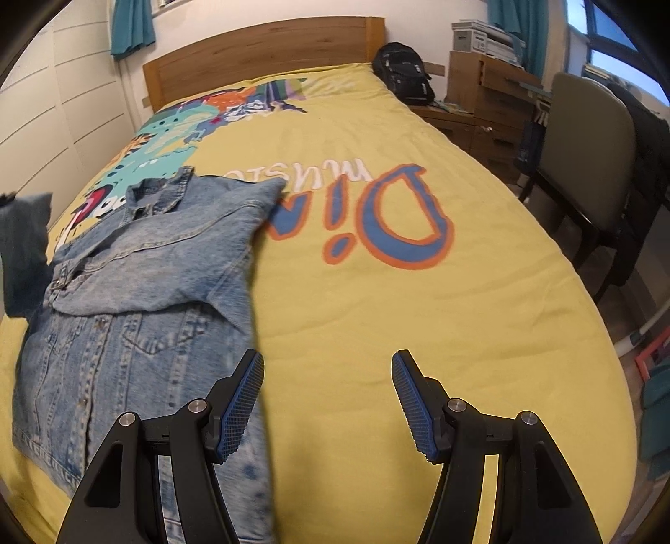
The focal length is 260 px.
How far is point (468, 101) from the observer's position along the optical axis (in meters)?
1.08

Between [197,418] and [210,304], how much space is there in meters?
0.19

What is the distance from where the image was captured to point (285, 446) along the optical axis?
15.8cm

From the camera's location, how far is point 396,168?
1.342ft

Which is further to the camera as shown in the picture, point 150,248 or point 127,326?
point 150,248

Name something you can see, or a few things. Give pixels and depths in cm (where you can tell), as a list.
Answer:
- white wall (50, 105)
- wooden headboard (264, 50)
- chair (586, 168)
- black backpack (404, 78): 102.7 cm
- blue denim jacket (138, 293): 24.1 cm
- wooden desk (482, 96): 96.6 cm

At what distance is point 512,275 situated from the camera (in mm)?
247

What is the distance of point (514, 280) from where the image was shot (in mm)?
243

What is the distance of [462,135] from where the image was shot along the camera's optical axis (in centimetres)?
117.8

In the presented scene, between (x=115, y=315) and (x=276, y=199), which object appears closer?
(x=115, y=315)

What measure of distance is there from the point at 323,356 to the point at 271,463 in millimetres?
96

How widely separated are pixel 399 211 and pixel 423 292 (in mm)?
134

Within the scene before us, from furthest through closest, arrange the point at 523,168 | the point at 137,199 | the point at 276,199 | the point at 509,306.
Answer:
the point at 523,168
the point at 137,199
the point at 276,199
the point at 509,306

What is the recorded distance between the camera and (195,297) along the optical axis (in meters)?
0.22

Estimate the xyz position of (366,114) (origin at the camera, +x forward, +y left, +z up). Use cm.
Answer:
(69.4, -11.4, 54.5)

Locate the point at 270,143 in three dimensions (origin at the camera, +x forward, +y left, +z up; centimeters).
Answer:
(53.3, 14.2, 33.2)

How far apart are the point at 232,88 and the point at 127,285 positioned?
4.402ft

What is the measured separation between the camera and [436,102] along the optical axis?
1.19 m
